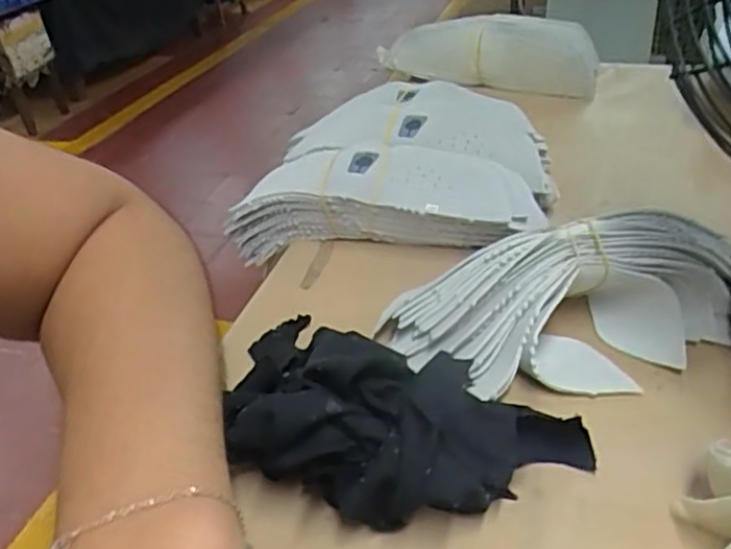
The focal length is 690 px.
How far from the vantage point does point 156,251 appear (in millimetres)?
292

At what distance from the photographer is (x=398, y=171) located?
433 mm

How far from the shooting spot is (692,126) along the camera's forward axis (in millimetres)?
594

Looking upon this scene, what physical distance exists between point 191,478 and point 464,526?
0.400 ft

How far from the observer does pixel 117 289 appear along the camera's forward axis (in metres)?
0.27

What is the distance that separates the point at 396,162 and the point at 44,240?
235 millimetres

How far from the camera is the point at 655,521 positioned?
0.875 feet

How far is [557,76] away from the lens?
2.088 ft

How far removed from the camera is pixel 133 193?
12.30 inches

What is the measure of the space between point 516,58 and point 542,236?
1.188 ft

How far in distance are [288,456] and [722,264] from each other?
24.2cm

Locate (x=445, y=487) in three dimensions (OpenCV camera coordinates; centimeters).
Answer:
(3.0, 7.9, 25.5)

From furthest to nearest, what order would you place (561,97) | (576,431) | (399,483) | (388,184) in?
(561,97) → (388,184) → (576,431) → (399,483)

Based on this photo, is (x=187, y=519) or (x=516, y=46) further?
(x=516, y=46)

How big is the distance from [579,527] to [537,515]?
0.63 inches

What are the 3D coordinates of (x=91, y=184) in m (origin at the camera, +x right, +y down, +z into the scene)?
(-0.117, -0.039, 0.297)

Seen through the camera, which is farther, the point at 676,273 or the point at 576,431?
the point at 676,273

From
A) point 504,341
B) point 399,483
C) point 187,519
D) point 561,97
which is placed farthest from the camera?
point 561,97

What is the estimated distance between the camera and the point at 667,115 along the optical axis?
0.60 meters

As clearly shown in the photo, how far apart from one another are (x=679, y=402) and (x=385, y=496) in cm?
15.2

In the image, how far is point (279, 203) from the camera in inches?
17.70

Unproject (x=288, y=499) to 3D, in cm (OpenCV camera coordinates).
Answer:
(-3.2, 9.4, 29.0)

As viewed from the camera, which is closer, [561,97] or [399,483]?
[399,483]
